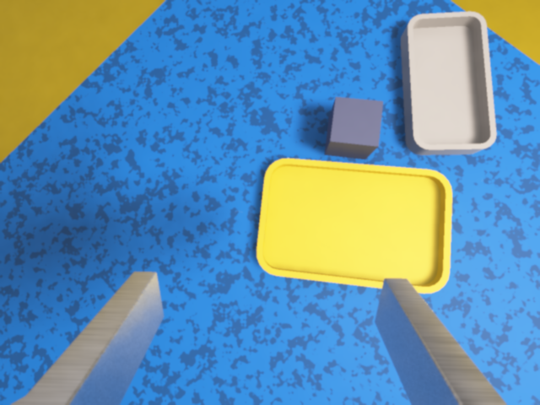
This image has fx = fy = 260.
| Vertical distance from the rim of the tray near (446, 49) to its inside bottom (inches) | 0.5 |
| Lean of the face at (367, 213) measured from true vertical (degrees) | 90 |
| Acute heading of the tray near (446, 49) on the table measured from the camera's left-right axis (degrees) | 89 |
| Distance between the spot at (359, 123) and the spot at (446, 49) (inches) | 5.3 |
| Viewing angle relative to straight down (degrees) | 8 |
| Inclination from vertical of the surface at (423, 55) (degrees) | 90 |
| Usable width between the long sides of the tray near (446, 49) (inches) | 2.4 |
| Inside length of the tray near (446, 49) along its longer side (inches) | 4.9 |
